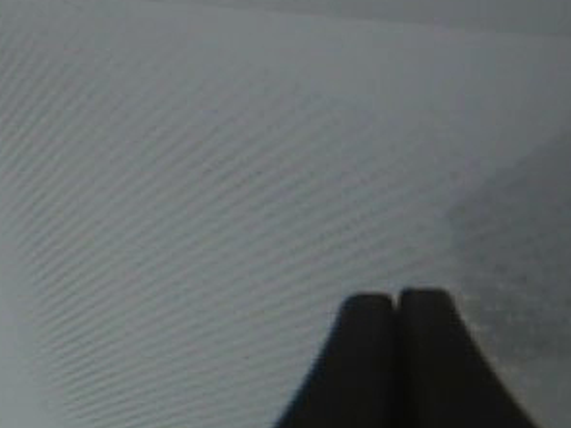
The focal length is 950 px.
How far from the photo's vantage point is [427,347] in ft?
0.331

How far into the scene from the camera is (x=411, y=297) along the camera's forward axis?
0.381ft

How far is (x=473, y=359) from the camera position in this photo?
0.099 meters

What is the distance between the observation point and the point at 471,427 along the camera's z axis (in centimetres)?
8.6

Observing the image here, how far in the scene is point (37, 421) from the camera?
300mm

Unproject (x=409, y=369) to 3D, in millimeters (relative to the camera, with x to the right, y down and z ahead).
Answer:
(13, 16, 98)

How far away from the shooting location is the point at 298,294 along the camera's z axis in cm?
16.4

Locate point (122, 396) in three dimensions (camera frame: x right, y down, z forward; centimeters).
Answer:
(-3.9, 4.4, 24.3)

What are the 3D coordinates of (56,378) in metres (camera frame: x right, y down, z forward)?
(-0.060, 0.043, 0.269)

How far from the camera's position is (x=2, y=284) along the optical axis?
257 millimetres

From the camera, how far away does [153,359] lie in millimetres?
218

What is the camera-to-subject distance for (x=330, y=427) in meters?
0.088
